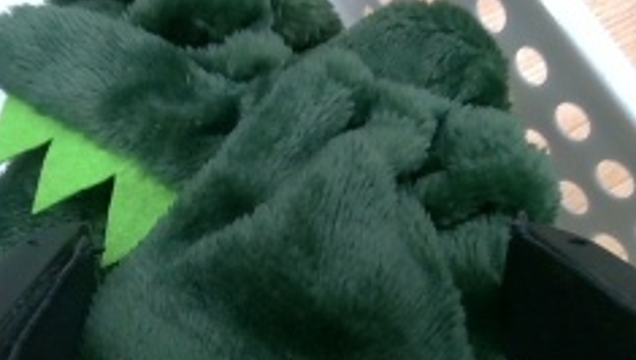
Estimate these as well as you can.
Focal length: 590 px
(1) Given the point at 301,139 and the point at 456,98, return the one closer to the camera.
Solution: The point at 301,139 is closer.
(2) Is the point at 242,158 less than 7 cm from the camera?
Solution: no
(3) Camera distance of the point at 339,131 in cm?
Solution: About 11 cm from the camera.
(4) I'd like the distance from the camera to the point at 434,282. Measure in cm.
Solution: Looks like 9 cm.
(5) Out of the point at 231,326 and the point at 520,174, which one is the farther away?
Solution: My answer is the point at 520,174.
